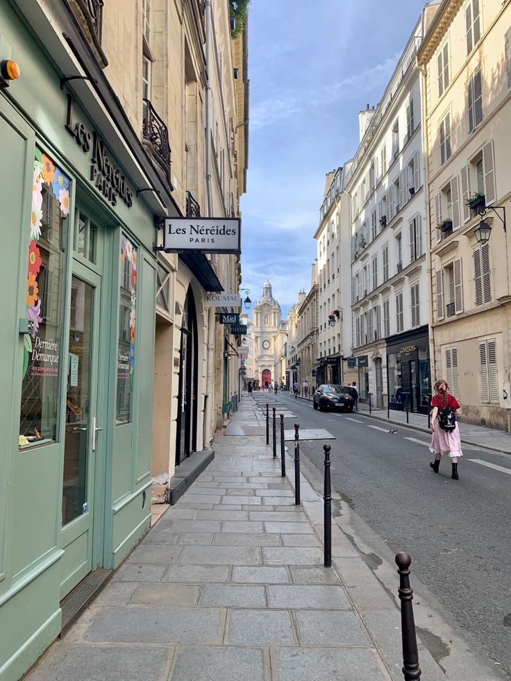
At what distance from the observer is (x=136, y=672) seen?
2.78m

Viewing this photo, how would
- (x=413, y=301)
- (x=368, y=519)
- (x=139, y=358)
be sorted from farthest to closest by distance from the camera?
(x=413, y=301)
(x=368, y=519)
(x=139, y=358)

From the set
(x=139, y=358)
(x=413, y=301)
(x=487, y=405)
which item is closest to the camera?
(x=139, y=358)

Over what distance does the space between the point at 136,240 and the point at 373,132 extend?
31.9 m

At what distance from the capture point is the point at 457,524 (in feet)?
19.6

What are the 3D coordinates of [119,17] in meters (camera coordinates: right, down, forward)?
(-1.37, -3.26, 4.95)

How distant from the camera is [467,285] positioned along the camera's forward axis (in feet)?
62.9

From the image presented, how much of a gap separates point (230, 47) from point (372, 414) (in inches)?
683

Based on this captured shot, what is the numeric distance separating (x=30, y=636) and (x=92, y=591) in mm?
987

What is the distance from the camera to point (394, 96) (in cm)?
2792

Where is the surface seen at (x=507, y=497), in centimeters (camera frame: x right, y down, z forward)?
(377, 234, 732)

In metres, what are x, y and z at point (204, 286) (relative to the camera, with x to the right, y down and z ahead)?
(-1.07, -1.13, 10.25)

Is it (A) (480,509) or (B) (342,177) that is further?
(B) (342,177)

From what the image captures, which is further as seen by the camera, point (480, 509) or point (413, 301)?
point (413, 301)

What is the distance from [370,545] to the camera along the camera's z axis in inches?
207

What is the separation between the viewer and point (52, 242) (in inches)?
130

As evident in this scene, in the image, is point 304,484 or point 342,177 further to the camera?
point 342,177

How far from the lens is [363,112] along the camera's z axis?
132 feet

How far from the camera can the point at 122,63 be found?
5008 mm

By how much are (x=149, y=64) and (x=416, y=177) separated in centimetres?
2117

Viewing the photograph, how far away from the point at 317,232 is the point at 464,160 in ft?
120

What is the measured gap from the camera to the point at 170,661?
2891 mm

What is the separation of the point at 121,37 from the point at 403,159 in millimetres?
24821
